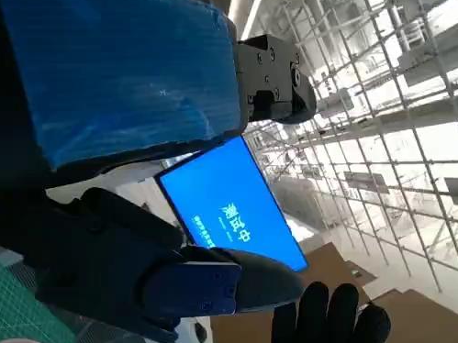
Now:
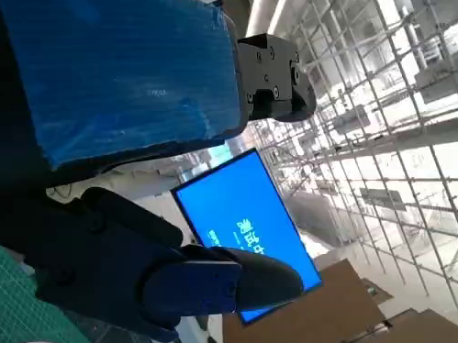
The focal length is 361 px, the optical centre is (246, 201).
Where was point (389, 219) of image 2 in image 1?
[373, 202]
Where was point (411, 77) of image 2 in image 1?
[395, 59]
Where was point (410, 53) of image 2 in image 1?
[394, 35]
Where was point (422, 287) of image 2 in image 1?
[405, 268]
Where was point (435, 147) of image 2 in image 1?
[418, 130]
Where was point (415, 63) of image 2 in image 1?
[398, 46]
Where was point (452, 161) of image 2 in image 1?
[434, 144]
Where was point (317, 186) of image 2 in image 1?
[301, 170]
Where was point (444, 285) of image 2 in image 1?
[426, 266]
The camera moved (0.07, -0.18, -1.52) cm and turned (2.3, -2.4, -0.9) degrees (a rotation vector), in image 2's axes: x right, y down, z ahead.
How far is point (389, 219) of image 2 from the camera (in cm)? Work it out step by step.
In image 1: (373, 202)
Lens distortion: small
With the camera's turn undone = (373, 202) rotated by (-2.3, 2.4, 0.9) degrees = (390, 219)
Disparity in x = 390 - 389 = 1 px, too small to triangulate
Depth: about 455.5 cm
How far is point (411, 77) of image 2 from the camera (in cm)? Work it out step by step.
In image 1: (395, 59)
Lens distortion: small
With the camera's turn undone = (395, 59) rotated by (-2.3, 2.4, 0.9) degrees = (413, 76)
Disparity in x = 413 - 411 = 2 px, too small to triangulate
Depth: about 332.3 cm
